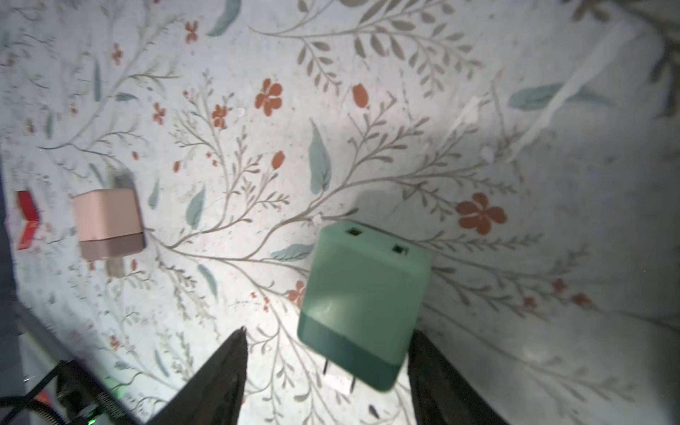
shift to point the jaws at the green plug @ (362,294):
Right 1 centimetre, up 3 centimetres.
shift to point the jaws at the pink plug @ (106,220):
Left 15 centimetres, up 0 centimetres.
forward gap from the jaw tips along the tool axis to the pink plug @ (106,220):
8 centimetres.
